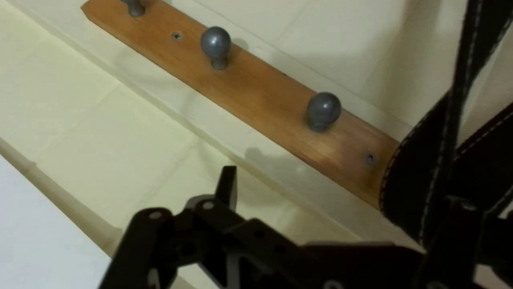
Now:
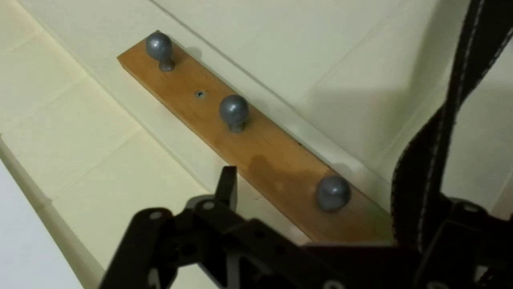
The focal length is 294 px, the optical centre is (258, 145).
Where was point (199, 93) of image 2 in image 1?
[176, 35]
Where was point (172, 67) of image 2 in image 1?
[143, 12]
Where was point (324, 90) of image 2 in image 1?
[300, 25]
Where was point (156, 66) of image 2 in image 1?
[125, 11]
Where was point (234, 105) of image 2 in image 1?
[215, 37]
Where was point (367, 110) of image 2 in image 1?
[344, 42]
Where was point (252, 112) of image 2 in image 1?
[233, 47]
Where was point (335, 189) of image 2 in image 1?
[325, 105]
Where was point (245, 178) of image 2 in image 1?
[236, 114]
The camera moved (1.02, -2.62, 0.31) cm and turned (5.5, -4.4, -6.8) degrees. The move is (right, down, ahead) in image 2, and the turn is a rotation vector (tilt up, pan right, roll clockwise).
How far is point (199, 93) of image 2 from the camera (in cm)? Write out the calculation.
Same point in image 1: (176, 35)
Lens distortion: small
Corrected for the turn = (176, 35) rotated by (-5.5, 4.4, 6.8) degrees = (213, 60)
Disparity in y = 60 - 93 = -33 px
Pixels from centre = 60 - 145 = -85 px
Depth = (focal length * move down - pixels from centre * move ahead) / disparity = (294 * (-2.62) - (-85) * 0.31) / (-33) = (-770.28 - (-26.35)) / (-33) = -743.93 / (-33) = 22.5 cm
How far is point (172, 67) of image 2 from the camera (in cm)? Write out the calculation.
Same point in image 1: (143, 12)
Lens distortion: small
Corrected for the turn = (143, 12) rotated by (-5.5, 4.4, 6.8) degrees = (186, 37)
Disparity in y = 37 - 67 = -30 px
Pixels from centre = 37 - 145 = -108 px
Depth = (focal length * move down - pixels from centre * move ahead) / disparity = (294 * (-2.62) - (-108) * 0.31) / (-30) = (-770.28 - (-33.48)) / (-30) = -736.8 / (-30) = 24.6 cm
